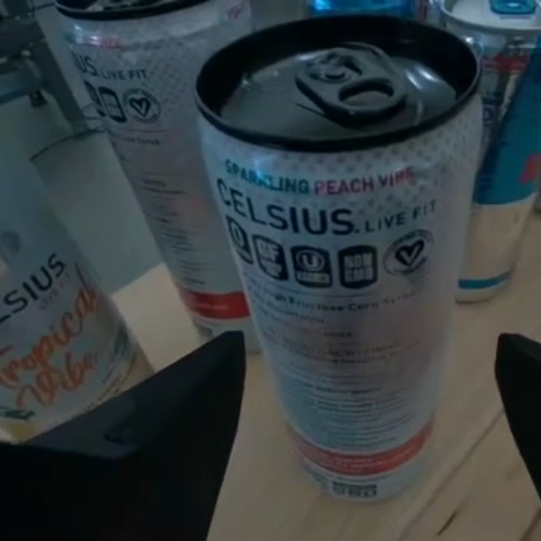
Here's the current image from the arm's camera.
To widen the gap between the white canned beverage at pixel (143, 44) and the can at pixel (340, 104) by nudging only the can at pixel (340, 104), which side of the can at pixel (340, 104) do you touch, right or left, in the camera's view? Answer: left
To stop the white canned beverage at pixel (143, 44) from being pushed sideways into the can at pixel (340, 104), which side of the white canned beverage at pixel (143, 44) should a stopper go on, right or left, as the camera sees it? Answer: right
